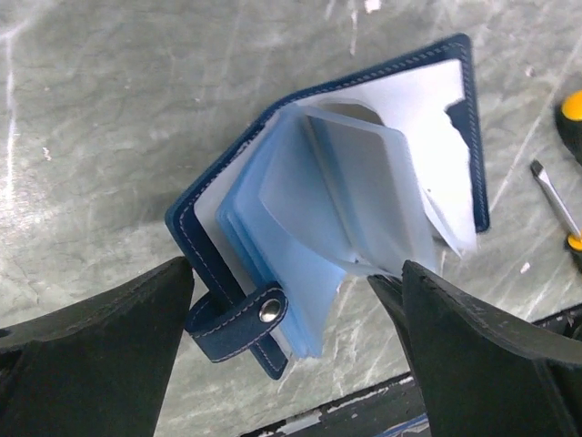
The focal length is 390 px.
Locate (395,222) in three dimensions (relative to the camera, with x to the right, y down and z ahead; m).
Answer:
(0.039, 0.002, 0.144)

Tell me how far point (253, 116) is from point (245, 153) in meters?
0.03

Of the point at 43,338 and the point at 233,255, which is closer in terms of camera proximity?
the point at 43,338

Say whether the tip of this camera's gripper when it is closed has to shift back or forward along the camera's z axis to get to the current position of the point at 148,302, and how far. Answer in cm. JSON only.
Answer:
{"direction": "back", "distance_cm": 3.9}

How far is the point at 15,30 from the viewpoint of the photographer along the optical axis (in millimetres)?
129

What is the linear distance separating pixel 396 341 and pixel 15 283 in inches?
9.09

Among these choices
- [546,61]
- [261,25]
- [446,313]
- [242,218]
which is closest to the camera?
[446,313]

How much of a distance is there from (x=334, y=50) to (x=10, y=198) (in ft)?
0.46

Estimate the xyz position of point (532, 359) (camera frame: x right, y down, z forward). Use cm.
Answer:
(3.8, 2.2, 6.0)

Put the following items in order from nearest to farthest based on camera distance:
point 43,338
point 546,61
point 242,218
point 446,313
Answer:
point 43,338, point 446,313, point 242,218, point 546,61

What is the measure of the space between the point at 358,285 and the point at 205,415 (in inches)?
4.86

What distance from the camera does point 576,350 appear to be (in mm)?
64

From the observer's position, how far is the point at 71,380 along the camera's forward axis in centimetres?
7.6

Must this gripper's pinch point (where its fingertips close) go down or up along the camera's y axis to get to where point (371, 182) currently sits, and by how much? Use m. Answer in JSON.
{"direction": "up", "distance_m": 0.032}

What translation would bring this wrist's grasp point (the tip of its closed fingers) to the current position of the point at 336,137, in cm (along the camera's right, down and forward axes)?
(1.5, -5.0, 0.1)

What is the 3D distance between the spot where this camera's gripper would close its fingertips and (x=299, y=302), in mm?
18

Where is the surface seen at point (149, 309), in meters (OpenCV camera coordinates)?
(-0.039, 0.025, 0.111)

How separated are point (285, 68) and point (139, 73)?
0.186 feet

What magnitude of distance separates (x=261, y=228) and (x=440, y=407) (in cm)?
7.9

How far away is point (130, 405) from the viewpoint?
101 millimetres

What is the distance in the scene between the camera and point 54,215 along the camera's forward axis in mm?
158

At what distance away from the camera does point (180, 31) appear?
0.14 metres

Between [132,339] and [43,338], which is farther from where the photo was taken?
[132,339]

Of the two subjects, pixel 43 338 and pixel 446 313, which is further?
pixel 446 313

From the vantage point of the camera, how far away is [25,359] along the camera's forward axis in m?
0.06

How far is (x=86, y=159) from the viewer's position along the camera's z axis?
15.3cm

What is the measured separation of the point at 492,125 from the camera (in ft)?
0.73
